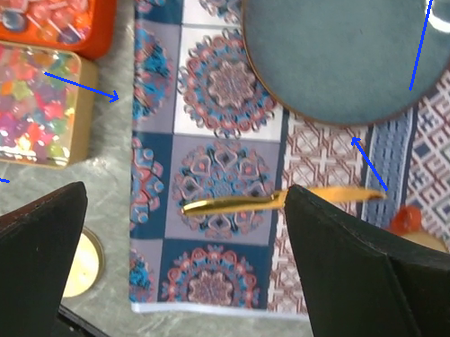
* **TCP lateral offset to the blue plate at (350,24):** right: 16.1 cm
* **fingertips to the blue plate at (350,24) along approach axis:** 24.6 cm
